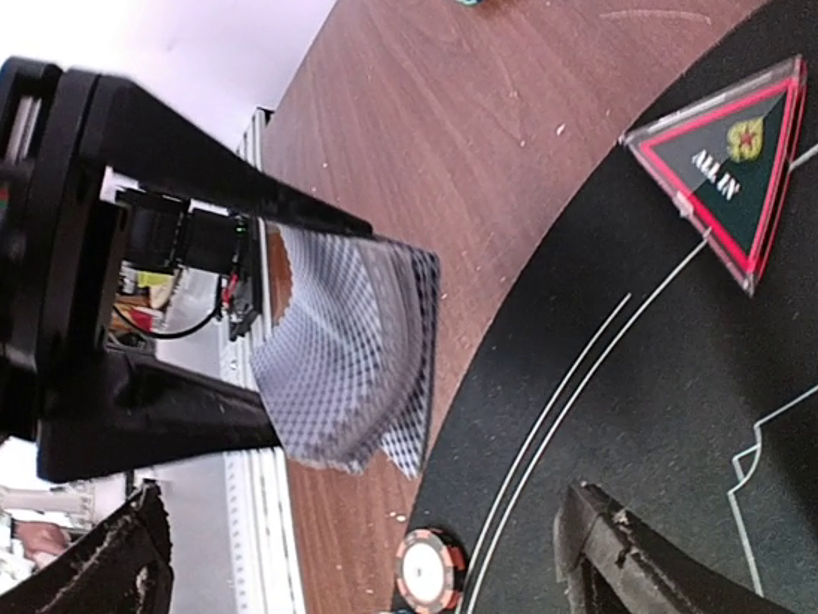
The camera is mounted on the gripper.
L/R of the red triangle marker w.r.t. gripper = Right.
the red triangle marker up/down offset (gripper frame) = Up by 0.064 m.
